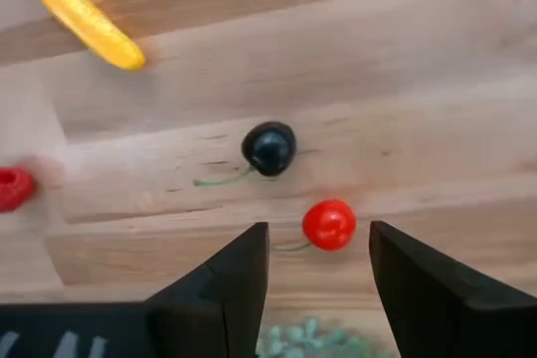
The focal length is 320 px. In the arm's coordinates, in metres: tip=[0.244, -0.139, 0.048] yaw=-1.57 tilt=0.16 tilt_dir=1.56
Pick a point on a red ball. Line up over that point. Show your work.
Red ball: at (329, 223)
Spot straight below the gripper: (331, 177)
Gap right in the image: about 0.000 m
Gap up in the image: about -0.017 m
Image right, in the arm's axes = (cos(yaw), sin(yaw)) = (cos(-1.57), sin(-1.57)) = (0.001, -1.000)
Image up, in the arm's axes = (-sin(yaw), cos(yaw)) = (1.000, 0.001)
Move = gap right * image right + gap up * image up = 0.000 * (0.001, -1.000) + (-0.017) * (1.000, 0.001) = (-0.017, 0.000) m
Goal = tip + move = (0.244, -0.139) + (-0.017, 0.000) = (0.227, -0.139) m
Length of the move = sqrt((-0.017)^2 + 0.000^2) = 0.017 m
Already lined up (within 0.02 m)? 0.017 < 0.02, so yes
